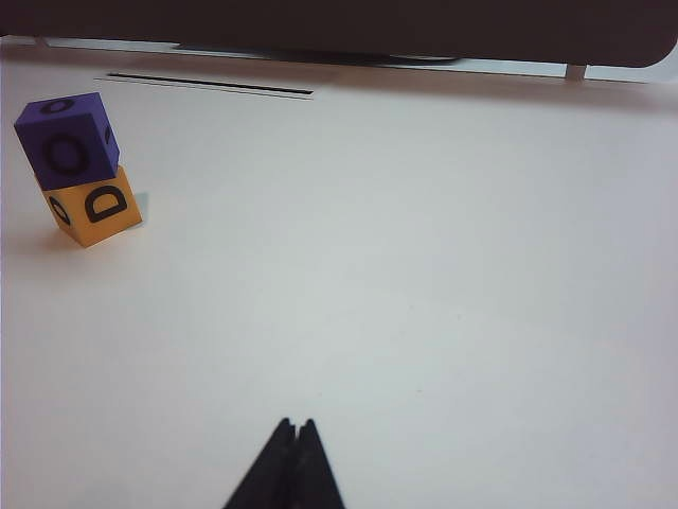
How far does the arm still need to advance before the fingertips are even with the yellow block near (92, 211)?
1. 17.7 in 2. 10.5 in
2. 10.5 in
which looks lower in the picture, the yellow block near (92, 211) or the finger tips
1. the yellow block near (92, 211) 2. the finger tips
2. the finger tips
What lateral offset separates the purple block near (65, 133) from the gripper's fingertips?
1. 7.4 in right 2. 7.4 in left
2. 7.4 in left
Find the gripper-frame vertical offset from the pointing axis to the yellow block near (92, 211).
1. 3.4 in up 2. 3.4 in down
2. 3.4 in down
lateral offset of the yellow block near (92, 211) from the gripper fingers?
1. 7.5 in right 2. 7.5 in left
2. 7.5 in left
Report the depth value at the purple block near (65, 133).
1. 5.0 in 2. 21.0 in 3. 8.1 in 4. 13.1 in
4. 13.1 in
